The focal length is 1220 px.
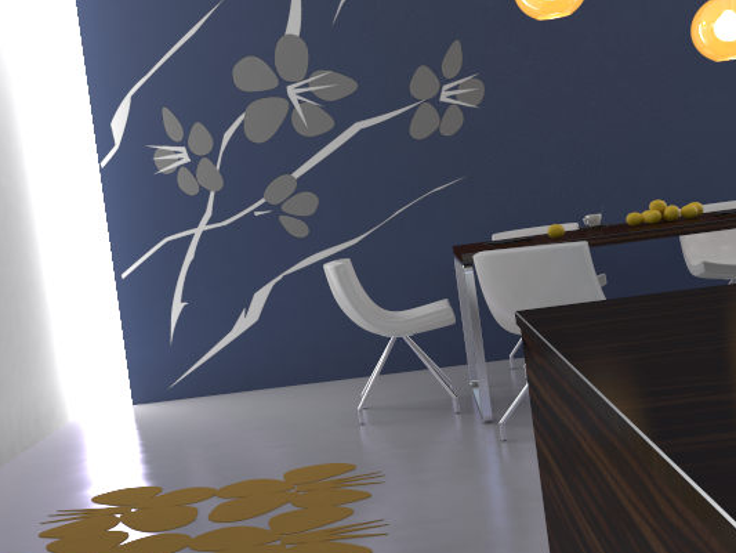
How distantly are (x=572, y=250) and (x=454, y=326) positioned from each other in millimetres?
2890

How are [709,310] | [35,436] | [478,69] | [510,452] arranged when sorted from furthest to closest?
1. [478,69]
2. [35,436]
3. [510,452]
4. [709,310]

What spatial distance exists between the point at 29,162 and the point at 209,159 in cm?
113

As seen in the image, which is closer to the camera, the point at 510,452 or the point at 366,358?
the point at 510,452

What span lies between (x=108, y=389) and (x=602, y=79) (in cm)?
376

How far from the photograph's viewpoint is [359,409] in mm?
6031

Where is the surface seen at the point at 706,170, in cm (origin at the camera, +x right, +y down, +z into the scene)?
(205, -64, 761)

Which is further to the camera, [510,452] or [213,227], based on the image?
[213,227]

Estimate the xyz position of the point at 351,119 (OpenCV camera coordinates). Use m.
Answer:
(-0.11, -0.98, 7.66)

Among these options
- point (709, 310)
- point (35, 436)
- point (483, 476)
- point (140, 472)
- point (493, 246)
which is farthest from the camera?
point (35, 436)

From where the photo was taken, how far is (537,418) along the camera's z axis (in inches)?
70.4

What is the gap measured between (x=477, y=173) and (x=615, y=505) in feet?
21.7

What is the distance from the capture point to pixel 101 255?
26.4 feet

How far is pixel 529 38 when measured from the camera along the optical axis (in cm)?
760

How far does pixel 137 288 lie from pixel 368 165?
5.47ft

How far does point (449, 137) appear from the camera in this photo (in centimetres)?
765

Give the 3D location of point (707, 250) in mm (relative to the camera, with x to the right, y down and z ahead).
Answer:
(1934, -147, 7168)

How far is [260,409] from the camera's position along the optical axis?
6.93 metres

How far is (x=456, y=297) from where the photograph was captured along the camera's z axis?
25.3 ft

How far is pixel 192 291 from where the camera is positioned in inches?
305

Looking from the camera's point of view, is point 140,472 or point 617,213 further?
point 617,213

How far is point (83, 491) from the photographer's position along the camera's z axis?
5.23 metres

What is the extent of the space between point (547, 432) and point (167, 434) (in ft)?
16.4
